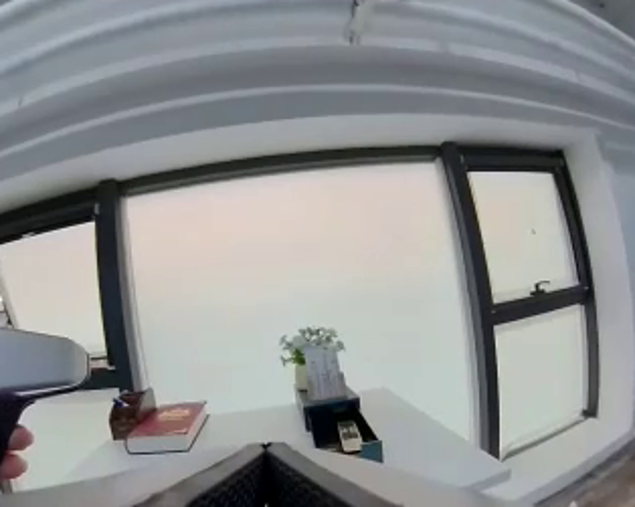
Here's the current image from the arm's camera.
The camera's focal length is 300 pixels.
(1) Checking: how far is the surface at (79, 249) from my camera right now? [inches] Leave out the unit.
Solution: 49.6
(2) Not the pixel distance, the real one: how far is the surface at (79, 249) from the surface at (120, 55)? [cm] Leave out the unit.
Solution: 95.7
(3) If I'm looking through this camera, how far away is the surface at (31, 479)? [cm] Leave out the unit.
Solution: 88.3
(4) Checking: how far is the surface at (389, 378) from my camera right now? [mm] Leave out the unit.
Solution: 1362
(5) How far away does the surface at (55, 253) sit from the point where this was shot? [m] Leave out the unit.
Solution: 1.231
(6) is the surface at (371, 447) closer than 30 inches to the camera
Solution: Yes.
